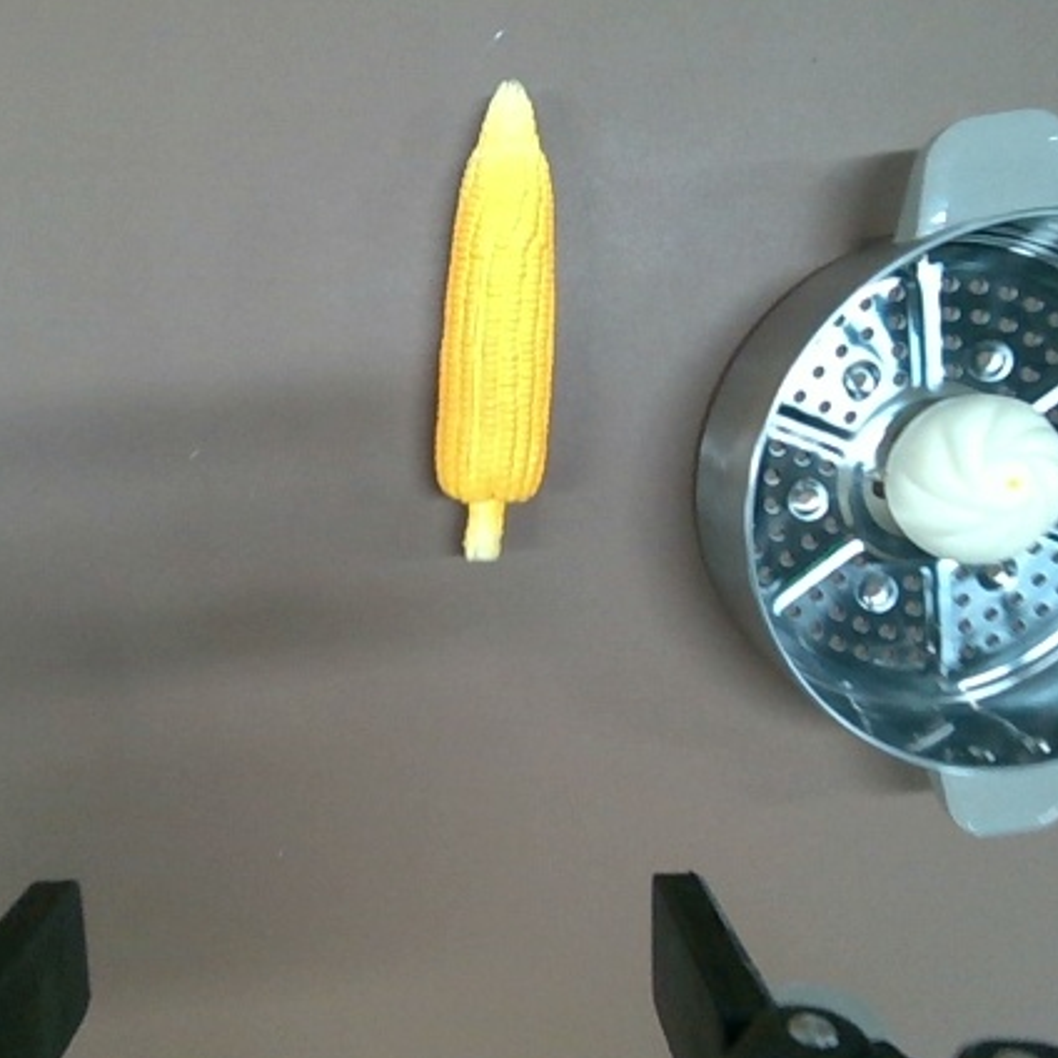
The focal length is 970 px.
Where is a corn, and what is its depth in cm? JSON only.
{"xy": [497, 338], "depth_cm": 41.1}
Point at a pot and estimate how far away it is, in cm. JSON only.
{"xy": [996, 667], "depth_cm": 48.6}
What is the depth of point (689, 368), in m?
0.458
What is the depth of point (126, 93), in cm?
43.1
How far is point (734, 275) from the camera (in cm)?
44.9
